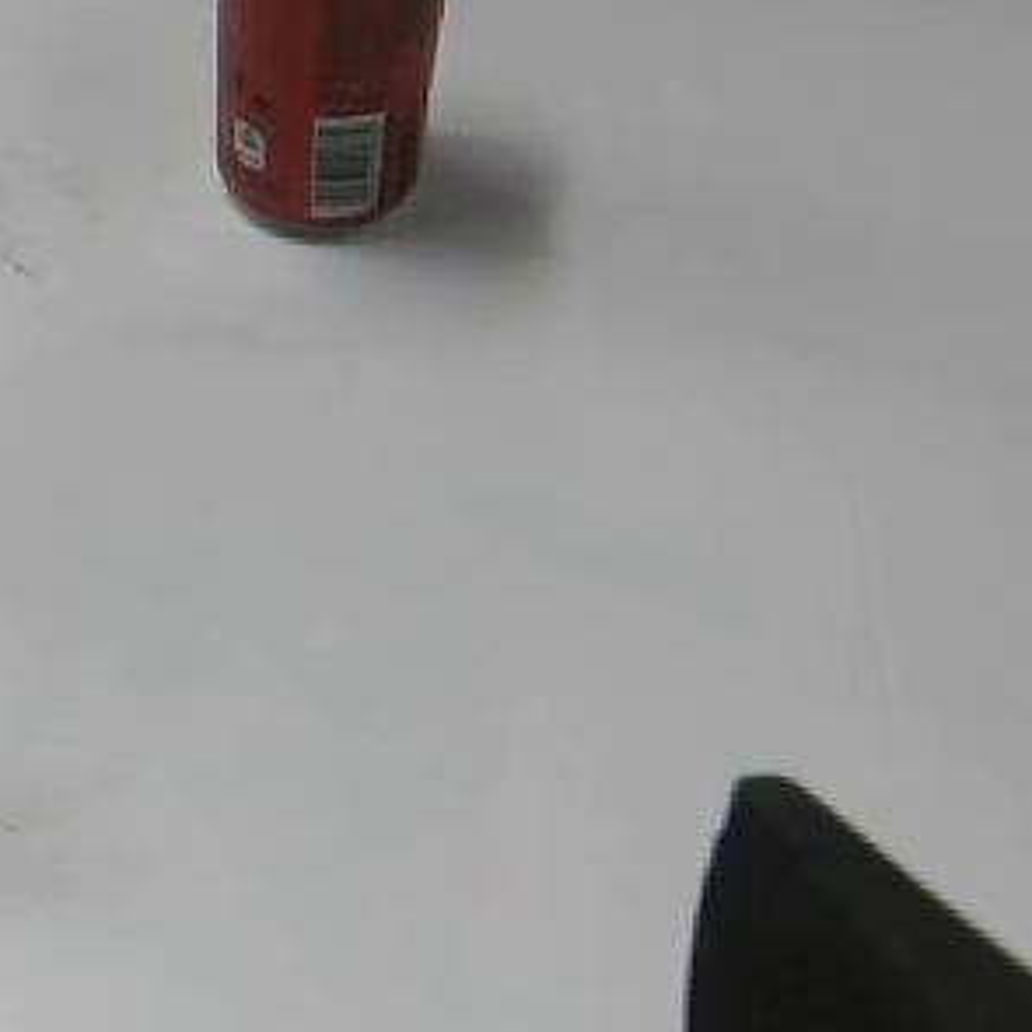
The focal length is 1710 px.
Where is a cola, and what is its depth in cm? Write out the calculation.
Pixel: (341, 8)
Edge pixels: (218, 20), (442, 20)
Size in pixels = 442 − 218 = 224 px
Actual size ≈ 5.3 cm
Depth = focal length × actual size ÷ size in pixels = 1710 × 5.3 ÷ 224 = 40.5 cm
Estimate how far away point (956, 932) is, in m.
0.099
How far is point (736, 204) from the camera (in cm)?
46.4
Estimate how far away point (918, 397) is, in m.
0.428
